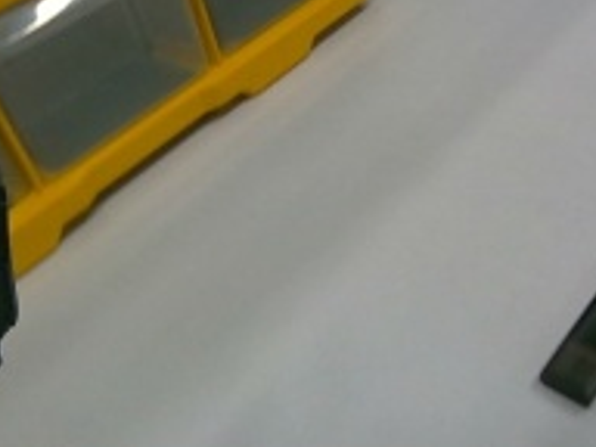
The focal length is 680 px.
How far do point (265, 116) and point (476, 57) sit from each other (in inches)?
4.70

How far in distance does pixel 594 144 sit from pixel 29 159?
0.829 feet

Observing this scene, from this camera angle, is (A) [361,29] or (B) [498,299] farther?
(A) [361,29]

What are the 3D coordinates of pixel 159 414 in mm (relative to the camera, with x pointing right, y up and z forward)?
(-48, -66, 238)

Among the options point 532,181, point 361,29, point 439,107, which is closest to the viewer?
point 532,181

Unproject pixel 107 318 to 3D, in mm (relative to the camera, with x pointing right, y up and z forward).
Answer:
(-78, -38, 278)

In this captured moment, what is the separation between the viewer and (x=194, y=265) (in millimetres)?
291

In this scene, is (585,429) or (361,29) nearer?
(585,429)

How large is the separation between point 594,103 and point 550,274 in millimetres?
109

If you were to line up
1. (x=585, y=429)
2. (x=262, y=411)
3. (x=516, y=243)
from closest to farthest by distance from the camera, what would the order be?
(x=585, y=429) < (x=262, y=411) < (x=516, y=243)

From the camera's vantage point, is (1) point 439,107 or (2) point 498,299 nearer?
(2) point 498,299

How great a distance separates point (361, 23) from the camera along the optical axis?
0.42m

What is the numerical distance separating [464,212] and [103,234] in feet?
0.55

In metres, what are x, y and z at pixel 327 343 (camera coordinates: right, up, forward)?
(0.010, -0.042, 0.245)

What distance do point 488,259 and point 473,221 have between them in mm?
21

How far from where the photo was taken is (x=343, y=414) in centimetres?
22.3

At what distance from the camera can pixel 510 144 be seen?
0.30 m

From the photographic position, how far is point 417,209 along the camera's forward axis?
0.28 m

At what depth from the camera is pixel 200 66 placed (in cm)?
36.4

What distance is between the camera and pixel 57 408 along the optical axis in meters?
0.25

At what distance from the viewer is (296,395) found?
23.2 centimetres

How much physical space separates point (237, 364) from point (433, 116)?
161mm

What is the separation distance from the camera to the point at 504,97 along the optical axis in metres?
0.33
